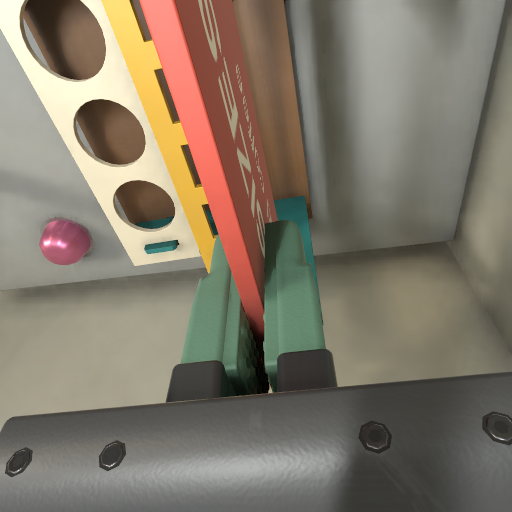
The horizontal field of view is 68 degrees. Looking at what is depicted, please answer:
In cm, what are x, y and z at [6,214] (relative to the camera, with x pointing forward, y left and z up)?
(39.5, 26.2, 4.4)

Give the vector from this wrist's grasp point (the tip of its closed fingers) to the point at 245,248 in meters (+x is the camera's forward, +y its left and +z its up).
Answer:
(-0.050, 0.006, 0.005)

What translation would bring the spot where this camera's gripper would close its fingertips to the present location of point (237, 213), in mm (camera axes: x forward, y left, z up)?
(-55, 7, 12)

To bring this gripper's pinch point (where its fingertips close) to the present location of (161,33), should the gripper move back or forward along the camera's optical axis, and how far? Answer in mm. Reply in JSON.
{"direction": "back", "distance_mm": 76}

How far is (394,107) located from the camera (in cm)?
31.5

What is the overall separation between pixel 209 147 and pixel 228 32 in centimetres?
5.5

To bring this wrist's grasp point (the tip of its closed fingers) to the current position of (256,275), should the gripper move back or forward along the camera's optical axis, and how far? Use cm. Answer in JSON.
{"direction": "back", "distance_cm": 4.2}

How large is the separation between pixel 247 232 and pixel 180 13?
1.73 inches

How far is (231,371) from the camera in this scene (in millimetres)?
81

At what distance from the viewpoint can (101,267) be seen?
442 mm

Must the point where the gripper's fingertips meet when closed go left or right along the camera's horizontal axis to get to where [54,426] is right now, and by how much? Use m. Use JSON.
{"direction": "left", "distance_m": 0.041}

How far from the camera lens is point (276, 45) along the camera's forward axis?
27.1 cm

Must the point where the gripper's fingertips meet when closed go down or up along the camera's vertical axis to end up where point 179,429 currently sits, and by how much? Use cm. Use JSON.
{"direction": "down", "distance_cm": 2.6}

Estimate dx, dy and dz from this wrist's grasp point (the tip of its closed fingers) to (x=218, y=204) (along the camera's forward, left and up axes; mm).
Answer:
(-57, 11, 14)

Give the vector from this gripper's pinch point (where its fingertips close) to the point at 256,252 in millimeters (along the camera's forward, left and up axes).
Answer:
(-36, 4, 5)

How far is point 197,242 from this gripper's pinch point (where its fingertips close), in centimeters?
18.4

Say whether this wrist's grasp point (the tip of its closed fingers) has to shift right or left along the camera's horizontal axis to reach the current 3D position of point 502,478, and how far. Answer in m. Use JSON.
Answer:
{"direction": "right", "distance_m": 0.029}

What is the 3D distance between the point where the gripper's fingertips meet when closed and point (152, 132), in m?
0.188

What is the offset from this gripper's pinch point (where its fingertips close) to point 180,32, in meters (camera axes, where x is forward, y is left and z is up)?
(-0.076, 0.015, 0.037)
